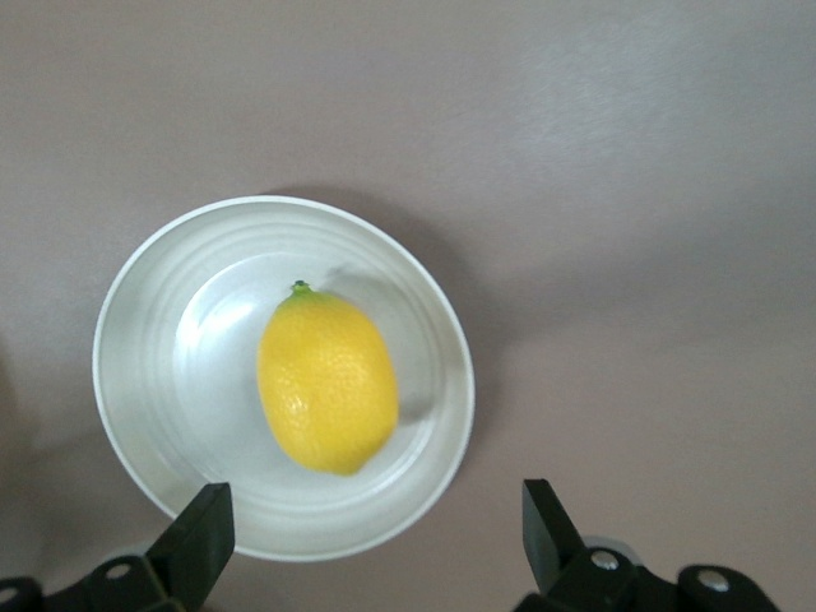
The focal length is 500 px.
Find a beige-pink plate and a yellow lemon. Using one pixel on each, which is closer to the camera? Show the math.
Beige-pink plate: pixel (140, 383), depth: about 27.2 cm
Yellow lemon: pixel (327, 379), depth: about 20.5 cm
Depths: 20.5 < 27.2
Answer: yellow lemon
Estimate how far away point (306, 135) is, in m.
0.251
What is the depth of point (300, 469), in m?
0.282
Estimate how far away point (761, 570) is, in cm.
28.1
